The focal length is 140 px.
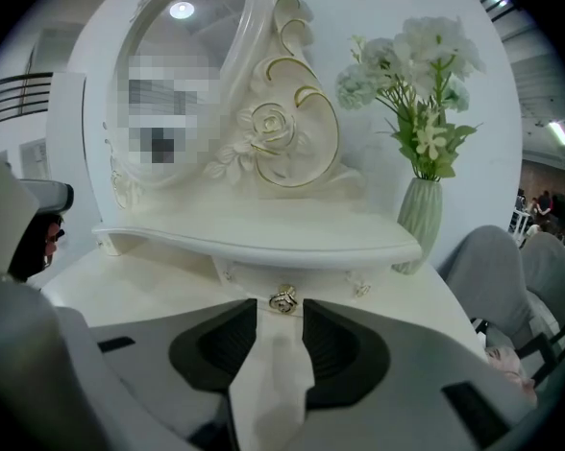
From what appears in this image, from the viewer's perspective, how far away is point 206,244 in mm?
105

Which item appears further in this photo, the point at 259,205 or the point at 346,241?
the point at 259,205

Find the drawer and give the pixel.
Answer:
[322,278]

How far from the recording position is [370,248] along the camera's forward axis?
8.3 cm

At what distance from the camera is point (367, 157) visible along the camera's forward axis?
0.164 m

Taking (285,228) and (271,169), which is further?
(271,169)

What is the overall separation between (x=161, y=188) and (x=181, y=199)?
0.061 meters

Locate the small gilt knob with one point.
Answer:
[282,298]

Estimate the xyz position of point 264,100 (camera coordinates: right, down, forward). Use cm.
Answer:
(-2.2, -16.5, 15.5)

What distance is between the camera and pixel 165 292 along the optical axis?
176 mm

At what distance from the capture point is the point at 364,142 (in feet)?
0.509

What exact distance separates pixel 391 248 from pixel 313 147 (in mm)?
145

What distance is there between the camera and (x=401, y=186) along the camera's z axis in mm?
157

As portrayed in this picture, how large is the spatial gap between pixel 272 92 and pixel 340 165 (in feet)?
0.431

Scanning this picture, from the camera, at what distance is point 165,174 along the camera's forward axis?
0.766 feet

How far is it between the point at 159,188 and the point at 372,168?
399 mm

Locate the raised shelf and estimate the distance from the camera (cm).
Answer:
(254, 237), 10.4 cm

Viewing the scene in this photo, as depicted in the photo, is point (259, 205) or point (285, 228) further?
point (259, 205)

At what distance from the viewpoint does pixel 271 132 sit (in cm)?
15.9

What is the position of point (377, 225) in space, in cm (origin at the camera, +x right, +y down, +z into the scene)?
(8.1, 0.0, 11.2)
